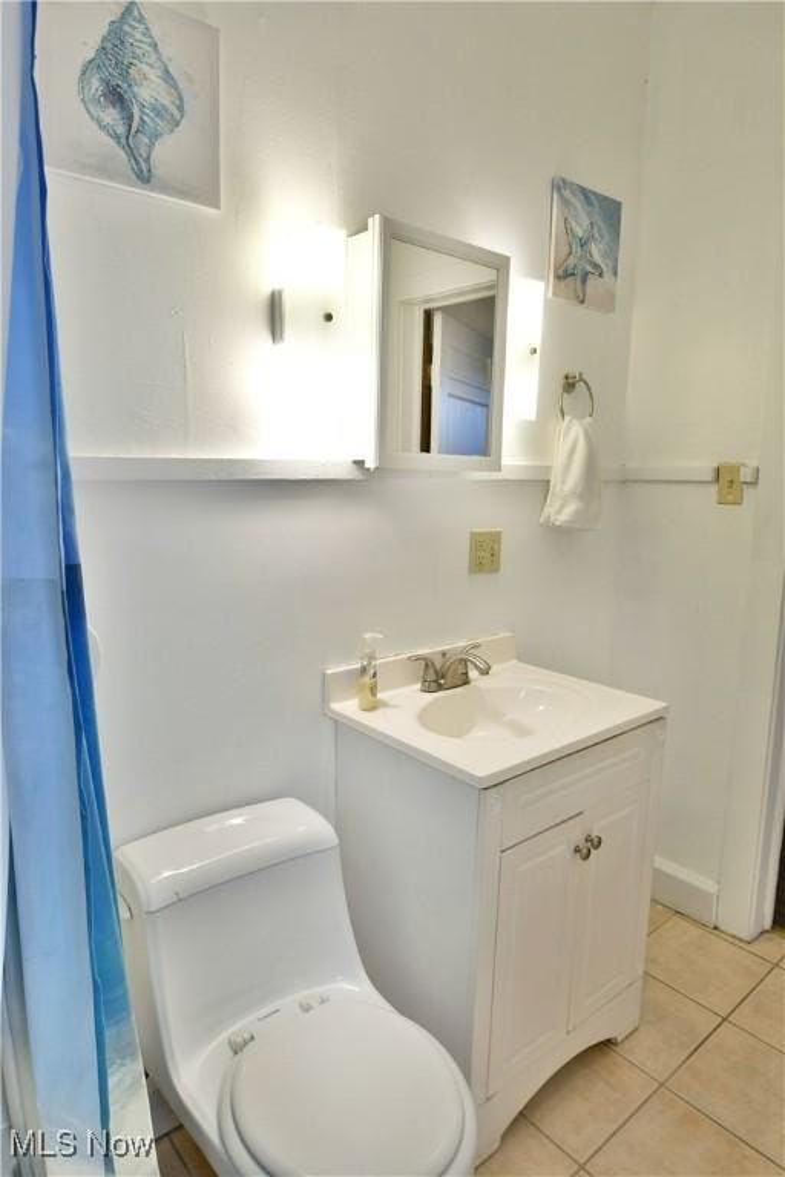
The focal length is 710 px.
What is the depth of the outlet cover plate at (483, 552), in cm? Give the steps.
Opposite edges: (485, 530), (485, 574)
Real size ≈ 11.5 cm
Apparent size = 574 - 530 = 44 px
Depth = focal length * real size / apparent size = 710 * 11.5 / 44 = 185.6 cm
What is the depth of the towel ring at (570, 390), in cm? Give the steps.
Opposite edges: (564, 373), (564, 418)
Real size ≈ 12.5 cm
Apparent size = 418 - 373 = 45 px
Depth = focal length * real size / apparent size = 710 * 12.5 / 45 = 197.2 cm
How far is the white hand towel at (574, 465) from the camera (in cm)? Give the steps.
Opposite edges: (588, 417), (566, 528)
Real size ≈ 30.4 cm
Apparent size = sqrt((588 - 566)^2 + (528 - 417)^2) = 113 px
Depth = focal length * real size / apparent size = 710 * 30.4 / 113 = 191.0 cm
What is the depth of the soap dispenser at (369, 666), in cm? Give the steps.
Opposite edges: (370, 631), (366, 711)
Real size ≈ 17.5 cm
Apparent size = sqrt((370 - 366)^2 + (711 - 631)^2) = 80 px
Depth = focal length * real size / apparent size = 710 * 17.5 / 80 = 155.3 cm
